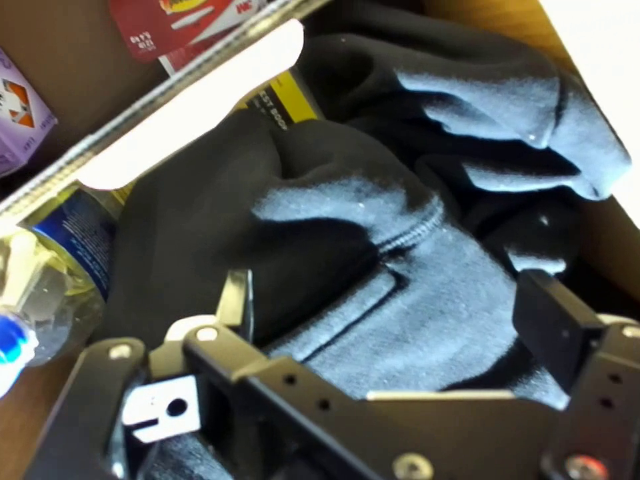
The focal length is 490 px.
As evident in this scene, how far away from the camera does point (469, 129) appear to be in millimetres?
248

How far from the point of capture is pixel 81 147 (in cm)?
13.9

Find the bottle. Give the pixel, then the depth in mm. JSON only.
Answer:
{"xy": [49, 294], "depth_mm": 214}

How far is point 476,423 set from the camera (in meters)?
0.092

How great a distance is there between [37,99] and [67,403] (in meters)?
0.319

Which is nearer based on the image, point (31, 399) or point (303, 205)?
point (303, 205)

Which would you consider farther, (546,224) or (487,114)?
(546,224)

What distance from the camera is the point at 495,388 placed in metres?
0.230

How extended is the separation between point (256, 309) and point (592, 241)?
0.226 m

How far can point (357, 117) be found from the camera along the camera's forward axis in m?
0.280

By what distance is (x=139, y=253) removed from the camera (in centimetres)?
23.6

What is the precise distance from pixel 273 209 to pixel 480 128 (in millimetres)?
116

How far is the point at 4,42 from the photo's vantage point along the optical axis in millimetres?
323

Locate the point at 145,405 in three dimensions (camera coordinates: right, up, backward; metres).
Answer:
(-0.039, -0.036, -0.106)

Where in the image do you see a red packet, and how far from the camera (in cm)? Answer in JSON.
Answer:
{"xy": [165, 27], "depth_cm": 33.5}

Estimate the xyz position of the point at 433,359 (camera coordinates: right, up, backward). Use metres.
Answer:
(0.049, -0.053, -0.218)

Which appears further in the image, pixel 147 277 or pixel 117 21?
pixel 117 21

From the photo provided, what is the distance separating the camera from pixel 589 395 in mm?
91

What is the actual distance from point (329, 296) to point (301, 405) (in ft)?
0.373
